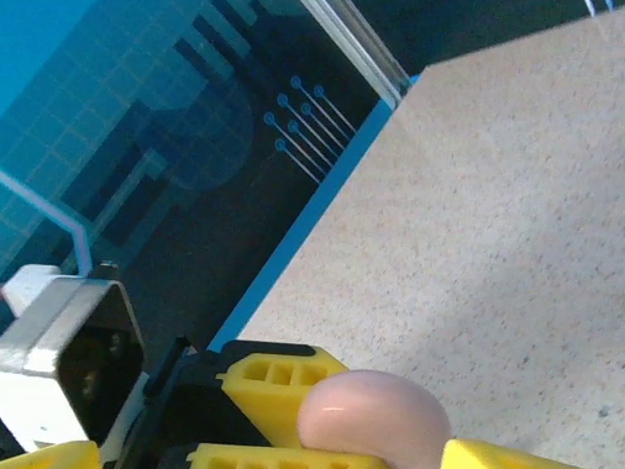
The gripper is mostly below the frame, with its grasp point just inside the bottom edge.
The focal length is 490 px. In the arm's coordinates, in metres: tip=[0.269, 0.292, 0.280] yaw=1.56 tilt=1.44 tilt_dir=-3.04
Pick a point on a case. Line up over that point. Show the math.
Case: pixel (378, 422)
Going straight down, the gripper lands: below the picture
Gap right in the picture ≈ 0.002 m
Gap up in the picture ≈ 0.036 m
Picture right, in the arm's axes = (cos(yaw), sin(yaw)) = (cos(1.56), sin(1.56)) = (0.011, 1.000)
Picture up, in the arm's axes = (-sin(yaw), cos(yaw)) = (-1.000, 0.011)
Move = gap right · picture right + gap up · picture up = 0.002 · (0.011, 1.000) + 0.036 · (-1.000, 0.011) = (-0.036, 0.002) m
New position = tip + move = (0.269, 0.292) + (-0.036, 0.002) = (0.233, 0.294) m
Distance to move = √((-0.036)² + 0.002²) = 0.036 m
Already lined up (within 0.02 m)? 0.036 ≥ 0.02, so no
